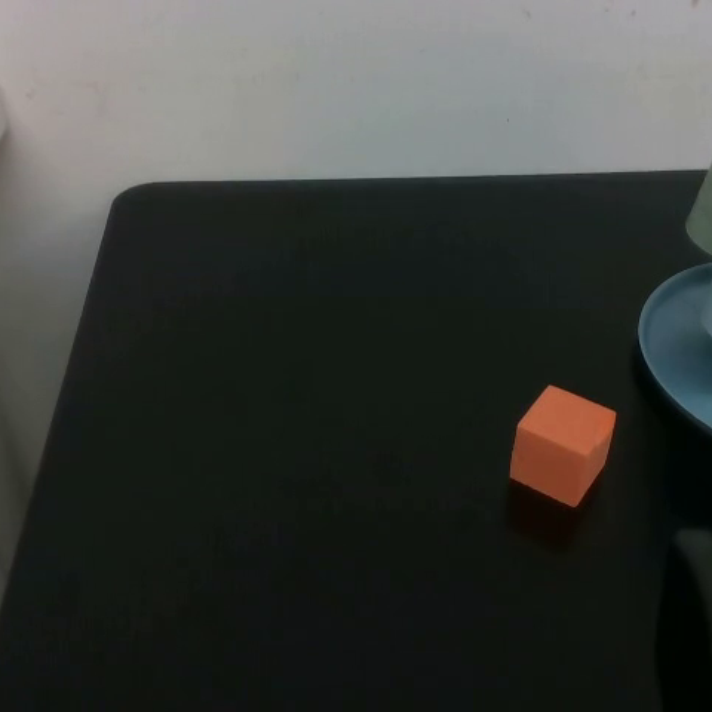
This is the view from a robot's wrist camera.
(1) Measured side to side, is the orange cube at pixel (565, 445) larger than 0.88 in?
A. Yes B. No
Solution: A.
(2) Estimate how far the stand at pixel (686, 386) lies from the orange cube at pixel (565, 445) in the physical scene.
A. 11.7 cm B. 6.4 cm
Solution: A.
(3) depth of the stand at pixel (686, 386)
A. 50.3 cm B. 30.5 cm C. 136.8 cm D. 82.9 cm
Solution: A.
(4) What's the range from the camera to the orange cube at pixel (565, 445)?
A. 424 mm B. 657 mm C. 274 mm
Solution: A.
